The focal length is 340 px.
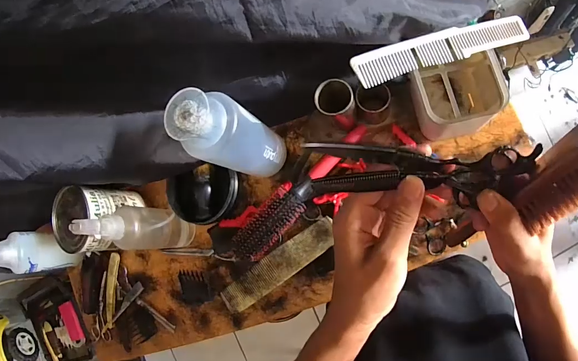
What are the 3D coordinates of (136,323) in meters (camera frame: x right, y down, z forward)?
(-0.251, 0.221, 0.471)

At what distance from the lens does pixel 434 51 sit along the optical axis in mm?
307

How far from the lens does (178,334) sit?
45.6cm

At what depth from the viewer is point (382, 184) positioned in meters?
0.22

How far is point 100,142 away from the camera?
0.985ft

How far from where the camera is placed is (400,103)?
1.301 ft

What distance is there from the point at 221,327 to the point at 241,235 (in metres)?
0.16

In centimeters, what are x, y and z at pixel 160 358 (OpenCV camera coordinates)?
(-67.8, 87.3, 146.2)

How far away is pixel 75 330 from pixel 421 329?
1.06 metres

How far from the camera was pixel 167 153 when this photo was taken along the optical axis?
14.08 inches

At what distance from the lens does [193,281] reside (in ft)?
1.48

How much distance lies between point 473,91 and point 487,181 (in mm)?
227

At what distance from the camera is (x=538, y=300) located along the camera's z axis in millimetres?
233

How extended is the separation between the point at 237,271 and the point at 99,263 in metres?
0.25

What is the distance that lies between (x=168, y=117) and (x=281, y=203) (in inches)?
6.51

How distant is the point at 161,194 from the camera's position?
0.50m

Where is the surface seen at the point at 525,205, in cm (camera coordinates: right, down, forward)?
(16.6, 1.6, 19.9)
